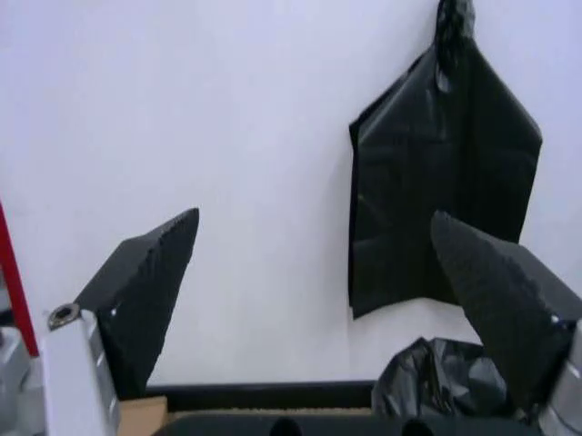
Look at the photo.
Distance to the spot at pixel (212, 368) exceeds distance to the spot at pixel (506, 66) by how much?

12.8 centimeters

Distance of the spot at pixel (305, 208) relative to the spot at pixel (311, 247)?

6.0 centimeters

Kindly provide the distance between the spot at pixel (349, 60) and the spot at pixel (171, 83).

28.8 centimeters

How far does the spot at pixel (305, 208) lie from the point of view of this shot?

53.6 centimeters

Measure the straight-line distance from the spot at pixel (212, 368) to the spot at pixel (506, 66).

69.0 centimeters

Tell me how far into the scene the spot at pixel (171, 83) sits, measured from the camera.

46.9 centimeters

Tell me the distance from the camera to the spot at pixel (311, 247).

55.6 centimeters

